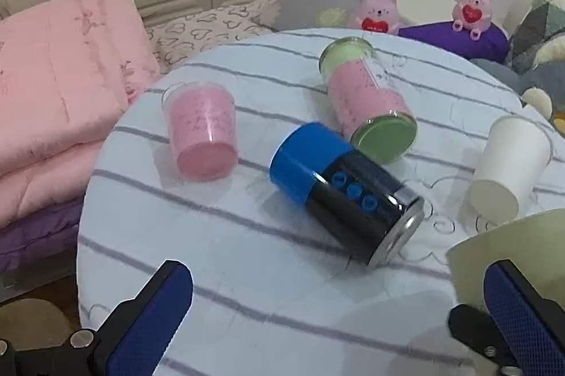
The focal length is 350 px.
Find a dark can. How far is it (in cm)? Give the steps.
Position in the image: (349, 192)
Edges: (317, 222), (372, 159)
Size in pixels = sqrt((372 - 317)**2 + (222 - 159)**2) = 84 px
True size ~ 6.0 cm
Depth = focal length * true size / size in pixels = 350 * 6.0 / 84 = 25.0 cm
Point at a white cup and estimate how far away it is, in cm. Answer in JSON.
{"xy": [509, 164], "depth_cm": 27.9}
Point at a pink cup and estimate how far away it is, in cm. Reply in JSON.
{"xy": [204, 135], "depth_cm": 26.7}
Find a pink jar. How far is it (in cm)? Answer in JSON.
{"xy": [369, 98], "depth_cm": 30.5}
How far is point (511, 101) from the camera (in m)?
0.438
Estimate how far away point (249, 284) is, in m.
0.238
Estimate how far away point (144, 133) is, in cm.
32.4
